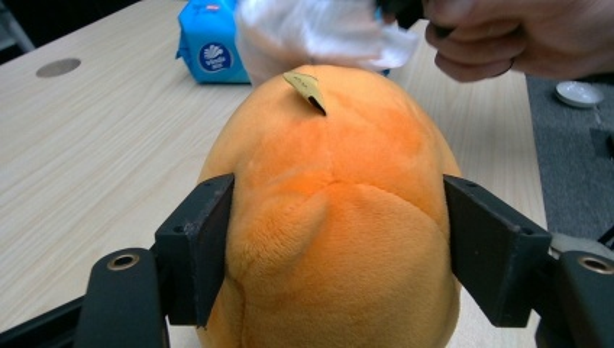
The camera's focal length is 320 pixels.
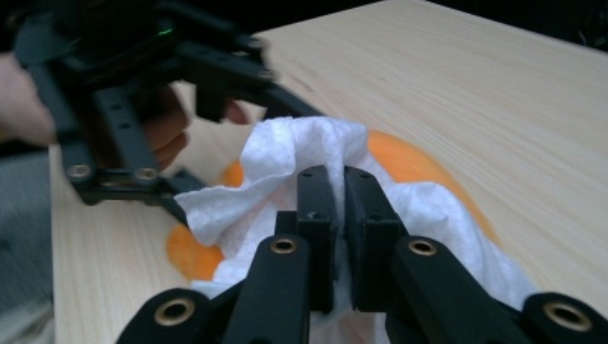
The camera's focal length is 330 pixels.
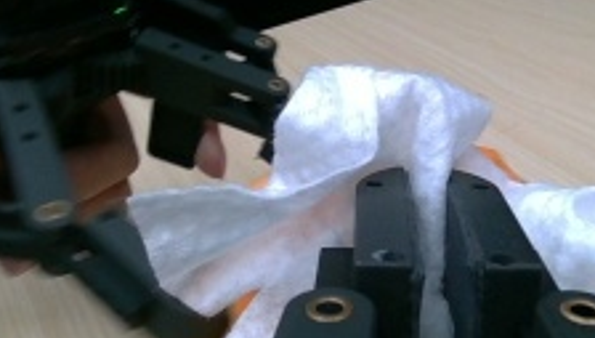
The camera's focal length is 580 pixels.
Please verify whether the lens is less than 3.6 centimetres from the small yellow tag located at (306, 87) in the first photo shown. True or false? False
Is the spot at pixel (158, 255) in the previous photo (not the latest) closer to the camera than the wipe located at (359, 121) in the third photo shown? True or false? False
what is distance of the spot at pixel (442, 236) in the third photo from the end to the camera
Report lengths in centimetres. 7.8
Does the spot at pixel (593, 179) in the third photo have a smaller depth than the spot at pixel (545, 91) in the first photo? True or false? True
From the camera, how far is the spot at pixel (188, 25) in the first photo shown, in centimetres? 29.1
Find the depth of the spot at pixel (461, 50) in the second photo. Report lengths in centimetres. 42.5
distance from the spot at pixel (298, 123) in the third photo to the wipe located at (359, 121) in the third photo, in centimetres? 1.2
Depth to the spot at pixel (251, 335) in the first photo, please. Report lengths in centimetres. 7.1
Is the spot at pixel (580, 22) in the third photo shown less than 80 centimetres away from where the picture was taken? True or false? True
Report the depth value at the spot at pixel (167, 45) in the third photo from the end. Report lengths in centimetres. 40.9
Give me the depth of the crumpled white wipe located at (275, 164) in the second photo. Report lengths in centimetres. 10.6
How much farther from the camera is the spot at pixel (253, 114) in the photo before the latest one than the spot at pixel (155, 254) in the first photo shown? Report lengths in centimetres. 27.3
